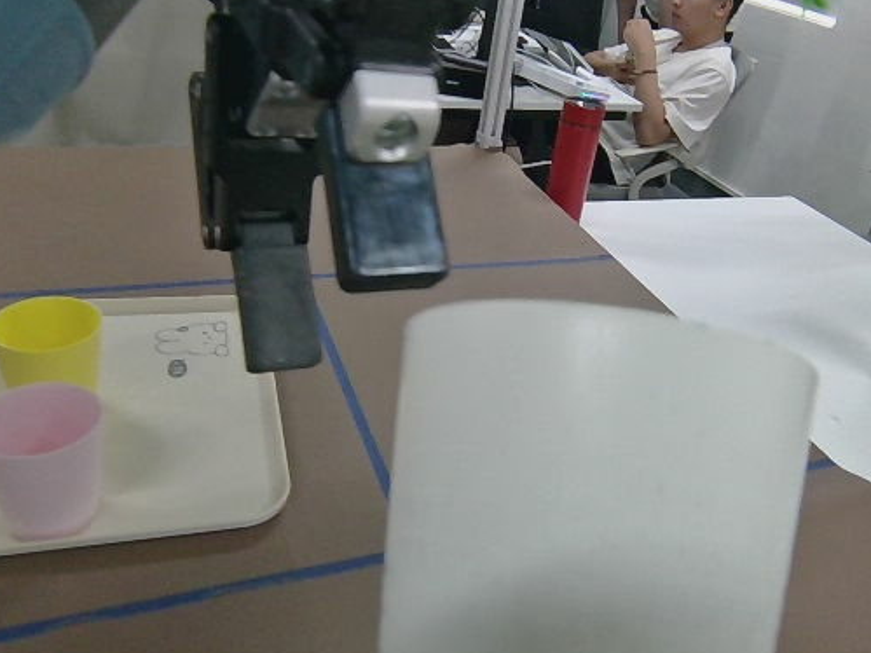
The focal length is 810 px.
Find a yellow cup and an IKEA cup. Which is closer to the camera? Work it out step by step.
Yellow cup: pixel (46, 337), depth ≈ 58.7 cm
IKEA cup: pixel (37, 433), depth ≈ 53.2 cm
Comparison: 53.2 < 58.7
Answer: IKEA cup
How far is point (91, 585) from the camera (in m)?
0.487
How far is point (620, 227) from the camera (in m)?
1.246
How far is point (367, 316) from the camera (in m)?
0.766
